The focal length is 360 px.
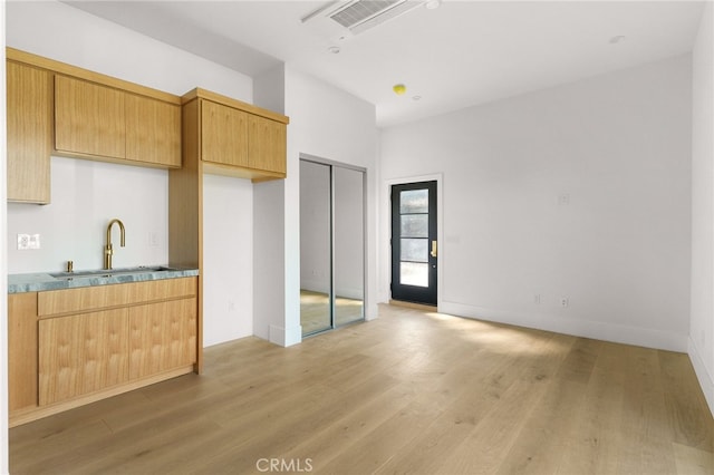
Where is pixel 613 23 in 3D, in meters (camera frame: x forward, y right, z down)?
(3.26, 2.29, -1.91)

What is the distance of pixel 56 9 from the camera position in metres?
2.94

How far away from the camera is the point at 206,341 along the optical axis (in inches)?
155

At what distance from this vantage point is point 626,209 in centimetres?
414

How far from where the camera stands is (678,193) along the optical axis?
3.84 m

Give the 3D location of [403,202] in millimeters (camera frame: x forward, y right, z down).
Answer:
(6219, 789, -599)

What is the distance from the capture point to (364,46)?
364cm

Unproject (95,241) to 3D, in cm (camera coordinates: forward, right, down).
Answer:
(313, -225, 3)

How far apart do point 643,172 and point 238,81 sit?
15.3 ft

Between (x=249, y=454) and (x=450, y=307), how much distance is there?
4.05 meters

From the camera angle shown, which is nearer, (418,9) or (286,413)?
(286,413)

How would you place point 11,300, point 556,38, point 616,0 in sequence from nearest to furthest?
point 11,300 < point 616,0 < point 556,38

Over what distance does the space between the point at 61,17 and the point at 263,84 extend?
6.04ft

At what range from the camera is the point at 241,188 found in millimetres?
4230

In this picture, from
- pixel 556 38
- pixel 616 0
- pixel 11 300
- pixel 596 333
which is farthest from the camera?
pixel 596 333

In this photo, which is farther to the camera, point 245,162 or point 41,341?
point 245,162

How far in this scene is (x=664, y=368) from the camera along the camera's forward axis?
11.2 feet

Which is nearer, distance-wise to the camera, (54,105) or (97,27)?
(54,105)

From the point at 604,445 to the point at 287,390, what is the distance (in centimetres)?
217

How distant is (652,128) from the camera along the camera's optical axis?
3982 millimetres

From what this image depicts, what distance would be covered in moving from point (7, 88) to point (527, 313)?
5.60 metres

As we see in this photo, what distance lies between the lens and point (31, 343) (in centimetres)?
240

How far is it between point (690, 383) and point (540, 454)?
1997mm
